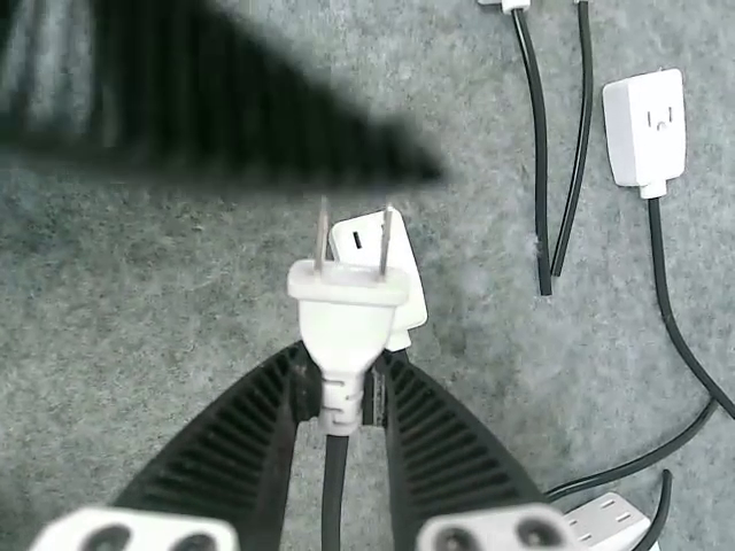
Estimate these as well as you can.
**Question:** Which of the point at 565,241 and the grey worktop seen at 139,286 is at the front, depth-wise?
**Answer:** The grey worktop seen at 139,286

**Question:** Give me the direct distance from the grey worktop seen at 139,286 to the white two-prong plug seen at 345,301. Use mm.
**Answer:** 124 mm

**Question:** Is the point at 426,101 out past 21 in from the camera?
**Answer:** No

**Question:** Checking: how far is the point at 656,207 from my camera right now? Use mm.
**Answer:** 254 mm

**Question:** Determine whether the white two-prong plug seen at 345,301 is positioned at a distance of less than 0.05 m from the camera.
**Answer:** No

